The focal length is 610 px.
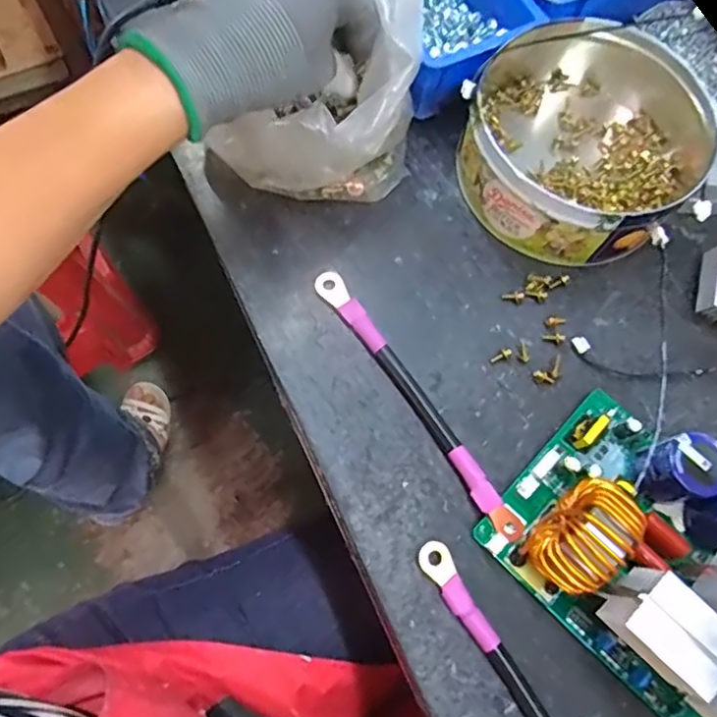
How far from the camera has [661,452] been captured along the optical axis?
1.095 feet

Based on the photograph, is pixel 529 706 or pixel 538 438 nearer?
pixel 529 706

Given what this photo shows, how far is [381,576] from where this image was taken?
0.339 meters

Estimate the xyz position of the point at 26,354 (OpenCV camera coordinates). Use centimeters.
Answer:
(-28.3, -0.4, 51.2)

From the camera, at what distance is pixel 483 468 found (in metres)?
0.361

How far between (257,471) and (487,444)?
80.4 centimetres

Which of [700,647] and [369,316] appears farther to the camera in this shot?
[369,316]

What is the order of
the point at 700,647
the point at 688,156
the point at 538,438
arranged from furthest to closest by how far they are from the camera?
the point at 688,156 > the point at 538,438 > the point at 700,647

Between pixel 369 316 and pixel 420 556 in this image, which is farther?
pixel 369 316

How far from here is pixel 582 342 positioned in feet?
1.263

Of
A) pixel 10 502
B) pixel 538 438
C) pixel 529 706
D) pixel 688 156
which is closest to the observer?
pixel 529 706

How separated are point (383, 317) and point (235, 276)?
0.327ft

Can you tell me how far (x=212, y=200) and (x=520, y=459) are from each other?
260 millimetres

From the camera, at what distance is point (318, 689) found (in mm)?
456

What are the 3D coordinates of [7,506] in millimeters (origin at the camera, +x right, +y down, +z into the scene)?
(-624, 262, 1067)

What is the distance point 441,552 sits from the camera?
337 mm

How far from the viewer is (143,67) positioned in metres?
0.278

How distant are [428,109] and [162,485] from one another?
34.34 inches

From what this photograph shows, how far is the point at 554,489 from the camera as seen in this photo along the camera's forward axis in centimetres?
35.4

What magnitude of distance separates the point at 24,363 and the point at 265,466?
644 millimetres

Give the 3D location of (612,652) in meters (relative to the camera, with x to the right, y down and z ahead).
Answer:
(0.133, 0.154, 0.321)

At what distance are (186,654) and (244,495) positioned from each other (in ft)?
2.185

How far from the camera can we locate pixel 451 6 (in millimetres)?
464
